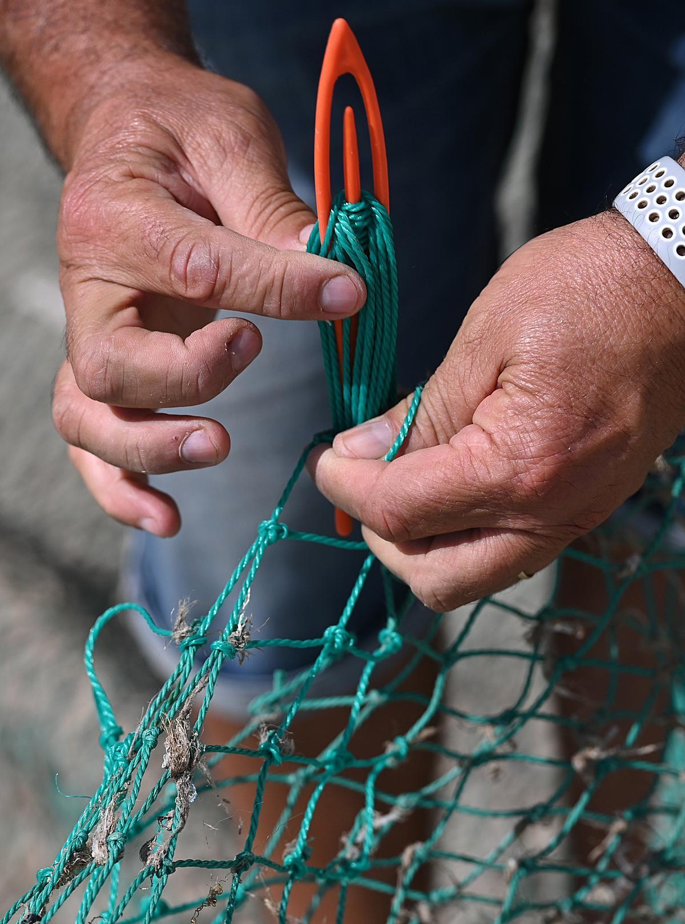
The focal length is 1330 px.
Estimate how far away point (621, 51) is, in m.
0.633
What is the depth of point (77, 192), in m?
0.480
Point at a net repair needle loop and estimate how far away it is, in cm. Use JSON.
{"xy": [329, 74], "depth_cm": 43.4}
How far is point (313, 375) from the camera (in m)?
0.635
